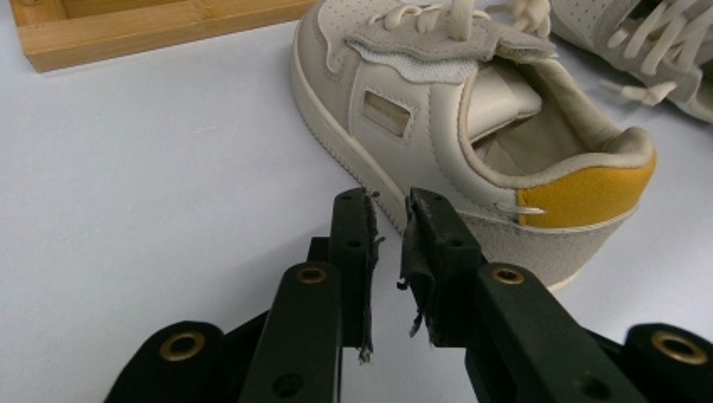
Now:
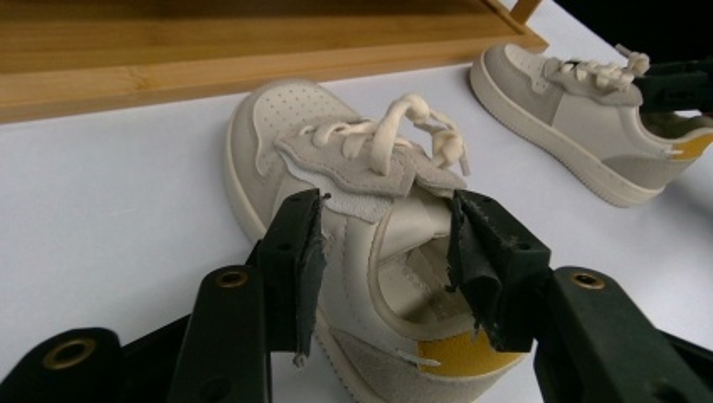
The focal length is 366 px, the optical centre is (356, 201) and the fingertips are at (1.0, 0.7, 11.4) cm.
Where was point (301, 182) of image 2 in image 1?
[377, 65]
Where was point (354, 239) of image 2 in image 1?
[439, 104]
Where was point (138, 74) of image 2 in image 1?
[203, 6]
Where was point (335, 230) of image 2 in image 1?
[418, 102]
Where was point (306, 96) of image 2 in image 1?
[369, 1]
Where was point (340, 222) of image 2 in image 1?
[422, 92]
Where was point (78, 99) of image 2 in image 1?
[153, 33]
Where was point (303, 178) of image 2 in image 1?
[379, 61]
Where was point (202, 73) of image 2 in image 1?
[261, 0]
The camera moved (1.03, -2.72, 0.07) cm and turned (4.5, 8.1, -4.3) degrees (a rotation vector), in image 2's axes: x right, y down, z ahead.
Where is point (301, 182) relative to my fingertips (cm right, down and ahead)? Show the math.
In image 1: (377, 65)
Lens distortion: small
With the camera's turn undone = (377, 65) rotated by (-4.5, -8.1, 4.3) degrees = (334, 97)
Parallax in y = 97 - 182 = -85 px
Pixels from centre = 97 - 201 = -104 px
Depth = (focal length * move down - pixels from centre * move ahead) / parallax = (366 * (-2.72) - (-104) * 0.07) / (-85) = (-995.52 - (-7.28)) / (-85) = -988.24 / (-85) = 11.6 cm
Right of the camera = (x - centre x) * depth / focal length = (301 - 356) * 11.6 / 366 = -1.7 cm
Down from the camera = (y - centre y) * depth / focal length = (182 - 201) * 11.6 / 366 = -0.6 cm
Offset = (right, down, depth) - fingertips = (-1.7, -0.6, 11.6) - (1.0, 0.7, 11.4) = (-2.7, -1.3, 0.2) cm
Would the fingertips close on that exact spot? maybe
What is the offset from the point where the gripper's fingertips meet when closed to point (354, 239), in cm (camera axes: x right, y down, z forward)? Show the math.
In image 1: (439, 104)
Lens distortion: small
With the camera's turn undone = (439, 104) rotated by (-4.5, -8.1, 4.3) degrees = (391, 140)
Parallax in y = 140 - 239 = -99 px
Pixels from centre = 140 - 201 = -61 px
Depth = (focal length * move down - pixels from centre * move ahead) / parallax = (366 * (-2.72) - (-61) * 0.07) / (-99) = (-995.52 - (-4.27)) / (-99) = -991.25 / (-99) = 10.0 cm
Right of the camera = (x - centre x) * depth / focal length = (354 - 356) * 10.0 / 366 = -0.1 cm
Down from the camera = (y - centre y) * depth / focal length = (239 - 201) * 10.0 / 366 = 1.0 cm
Offset = (right, down, depth) - fingertips = (-0.1, 1.0, 10.0) - (1.0, 0.7, 11.4) = (-1.1, 0.3, -1.4) cm
Would the fingertips close on that exact spot? yes
